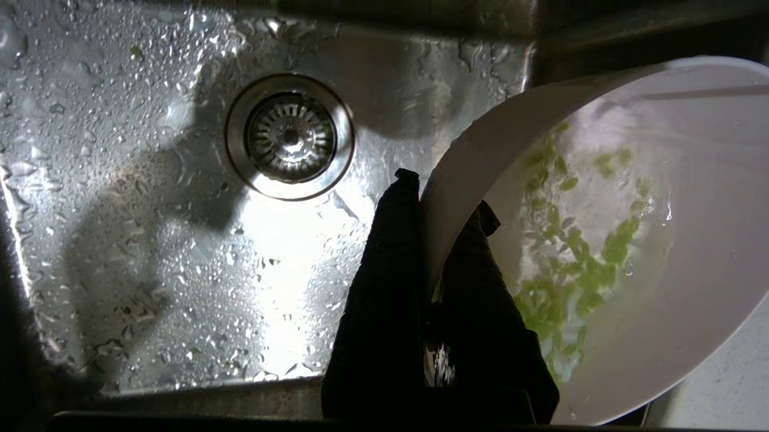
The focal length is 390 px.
**Question:** How wide should I open the fingers to get around the round drain @ (289,125)? Use centimetres. Digits only.
**Answer:** 12.0

**Question:** If I'm looking through this camera, how far away is the round drain @ (289,125)? Use centimetres. Digits only.
**Answer:** 38.0

